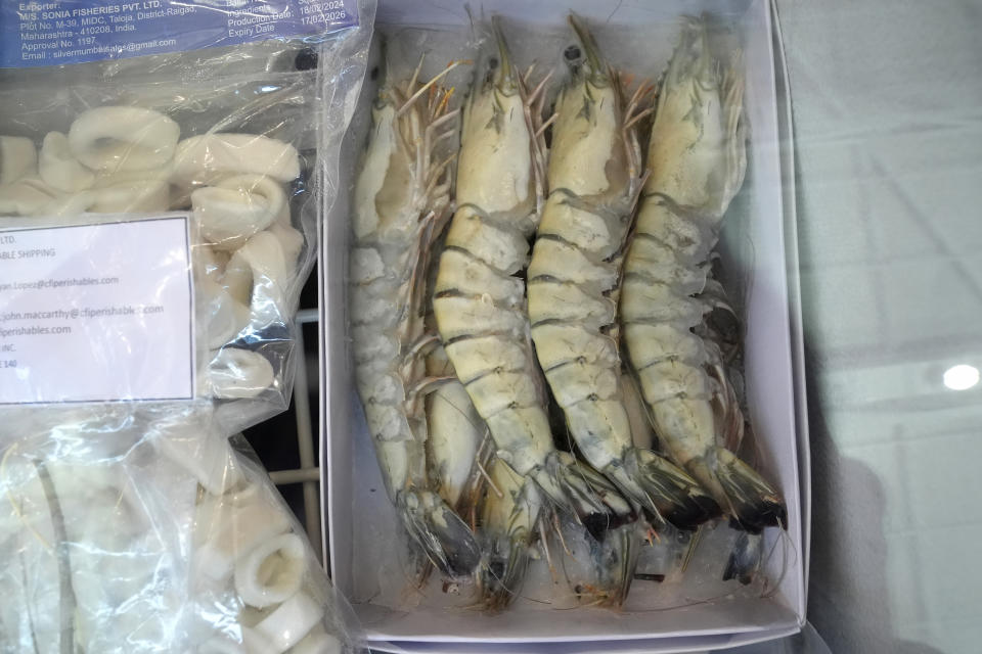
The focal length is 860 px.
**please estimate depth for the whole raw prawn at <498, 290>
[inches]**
About 15.2 inches from the camera.

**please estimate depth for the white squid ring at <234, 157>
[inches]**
About 13.6 inches from the camera.

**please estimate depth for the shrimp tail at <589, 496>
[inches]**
About 14.6 inches from the camera.

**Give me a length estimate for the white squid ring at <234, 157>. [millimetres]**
Maybe 50 millimetres.

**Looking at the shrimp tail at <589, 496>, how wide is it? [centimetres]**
2.2 centimetres wide.

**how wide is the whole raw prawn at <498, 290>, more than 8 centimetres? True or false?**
False.

